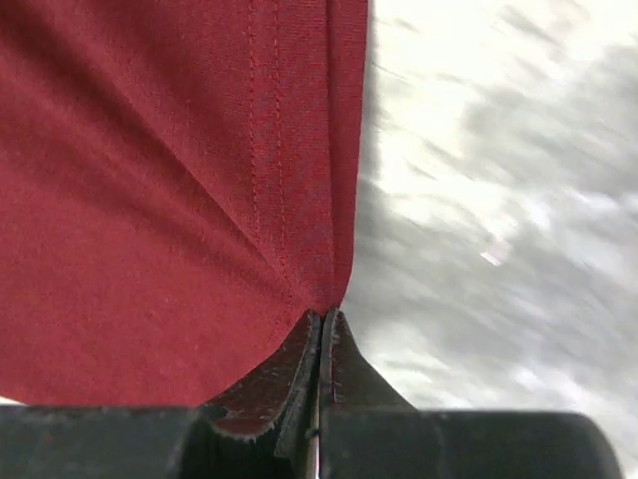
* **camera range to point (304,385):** 0.089 m
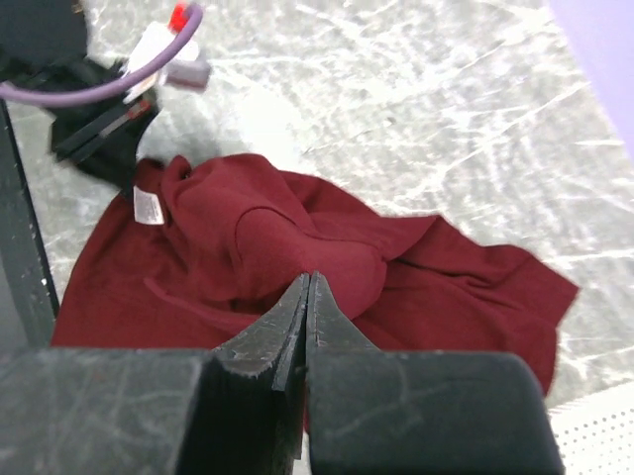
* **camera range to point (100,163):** 0.367 m
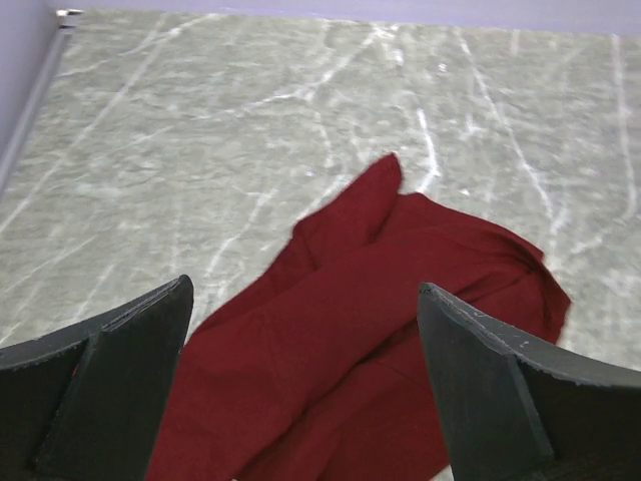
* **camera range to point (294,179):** 0.440 m
